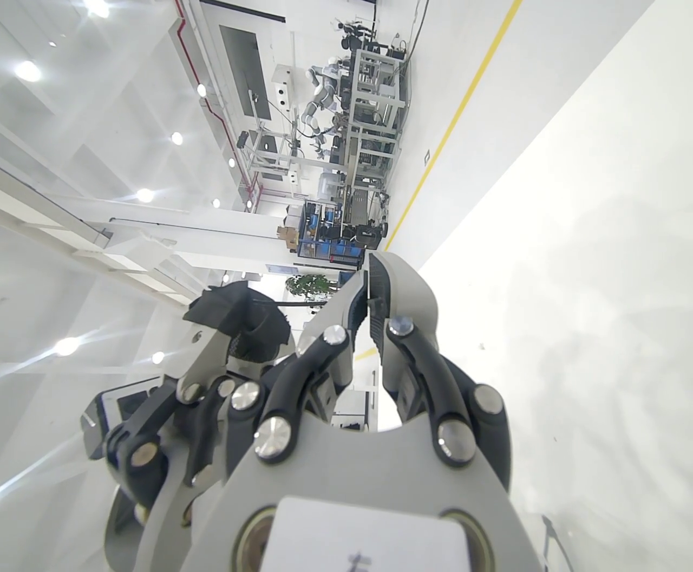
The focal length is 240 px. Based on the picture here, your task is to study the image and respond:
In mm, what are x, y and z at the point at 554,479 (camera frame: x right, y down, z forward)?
(143, 162, 184)

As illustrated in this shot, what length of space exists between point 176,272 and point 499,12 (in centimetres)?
854.1

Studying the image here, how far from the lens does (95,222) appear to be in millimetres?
5360

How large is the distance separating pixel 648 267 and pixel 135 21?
935.7cm

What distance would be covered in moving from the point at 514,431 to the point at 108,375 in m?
8.415

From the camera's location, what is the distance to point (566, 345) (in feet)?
0.621

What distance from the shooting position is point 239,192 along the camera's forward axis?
28.684 ft

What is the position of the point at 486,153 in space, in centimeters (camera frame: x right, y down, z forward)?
(73.3, -70.8, 148.3)

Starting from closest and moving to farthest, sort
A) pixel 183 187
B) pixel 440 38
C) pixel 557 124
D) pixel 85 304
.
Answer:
pixel 557 124 → pixel 440 38 → pixel 85 304 → pixel 183 187

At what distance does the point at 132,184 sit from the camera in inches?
232.65

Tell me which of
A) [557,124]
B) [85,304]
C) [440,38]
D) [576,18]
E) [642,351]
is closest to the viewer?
[642,351]

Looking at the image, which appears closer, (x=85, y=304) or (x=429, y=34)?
(x=429, y=34)

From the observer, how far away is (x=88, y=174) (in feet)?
16.798

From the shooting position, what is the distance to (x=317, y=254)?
19.513 feet

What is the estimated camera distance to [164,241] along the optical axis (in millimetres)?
5752

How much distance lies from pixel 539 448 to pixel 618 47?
312mm

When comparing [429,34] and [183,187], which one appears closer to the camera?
[429,34]

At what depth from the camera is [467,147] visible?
1720 millimetres

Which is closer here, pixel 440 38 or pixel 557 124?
pixel 557 124

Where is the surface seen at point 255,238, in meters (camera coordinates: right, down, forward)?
(-2.830, -0.740, 6.062)

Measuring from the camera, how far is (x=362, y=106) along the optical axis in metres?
3.747

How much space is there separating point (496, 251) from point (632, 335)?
144mm

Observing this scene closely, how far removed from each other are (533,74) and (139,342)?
9.064 metres
